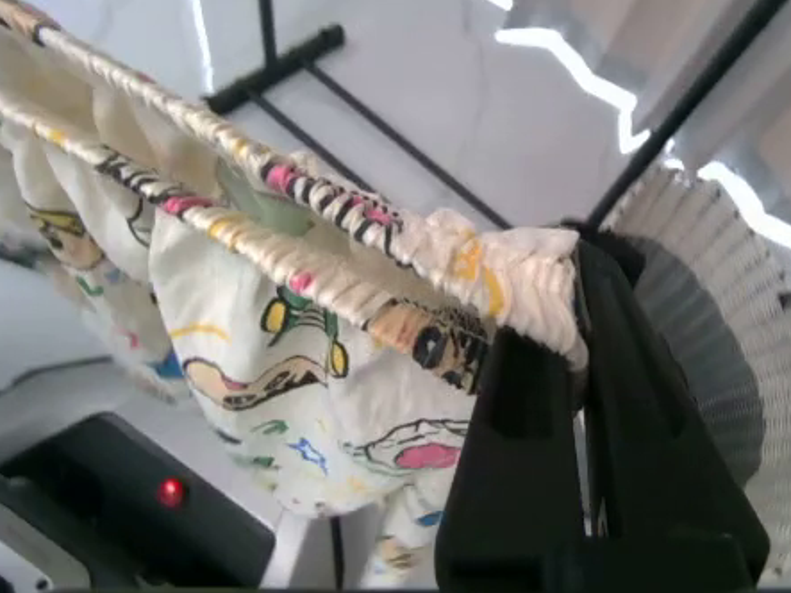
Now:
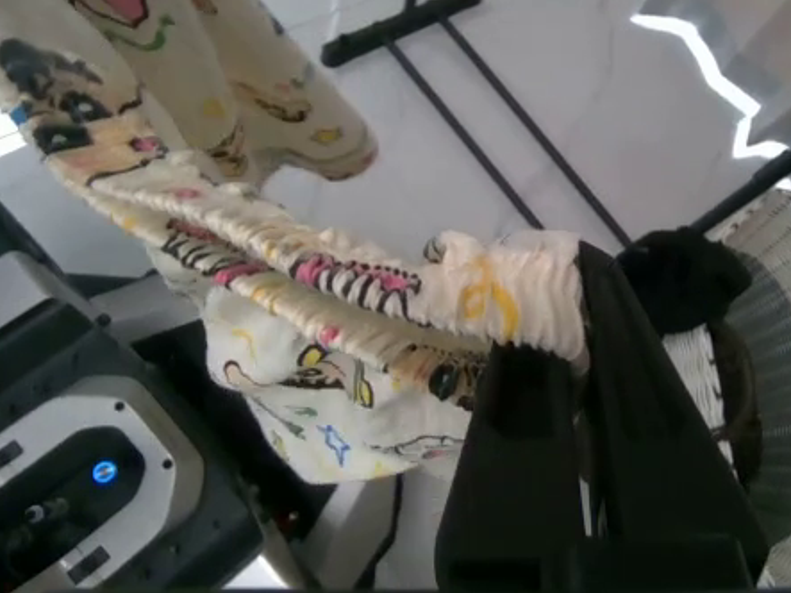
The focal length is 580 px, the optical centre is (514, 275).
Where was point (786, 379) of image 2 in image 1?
[707, 349]
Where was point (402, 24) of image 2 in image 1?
[265, 76]
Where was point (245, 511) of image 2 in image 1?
out of view
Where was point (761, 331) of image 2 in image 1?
[675, 309]
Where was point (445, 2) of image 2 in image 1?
[307, 49]
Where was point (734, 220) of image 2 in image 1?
[620, 207]
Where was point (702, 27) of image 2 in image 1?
[565, 33]
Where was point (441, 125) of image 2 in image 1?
[327, 170]
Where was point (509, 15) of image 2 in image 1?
[375, 50]
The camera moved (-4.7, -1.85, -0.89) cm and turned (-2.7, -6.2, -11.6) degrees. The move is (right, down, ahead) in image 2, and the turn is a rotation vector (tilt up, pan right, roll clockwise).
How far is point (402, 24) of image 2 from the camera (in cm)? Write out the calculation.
Match in image 1: (265, 76)
Lens distortion: small
With the camera's turn undone = (265, 76) rotated by (2.7, 6.2, 11.6) degrees = (378, 13)
Disparity in x = 378 - 402 = -24 px
Pixels from centre = 378 - 514 = -136 px
Depth = (focal length * move right - pixels from centre * move ahead) / disparity = (580 * (-4.7) - (-136) * (-0.89)) / (-24) = (-2726 - 121.04) / (-24) = -2847.04 / (-24) = 118.6 cm
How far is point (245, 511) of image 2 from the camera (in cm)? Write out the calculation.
Match in image 1: out of view, so can't triangulate
Depth by eye: about 46.9 cm
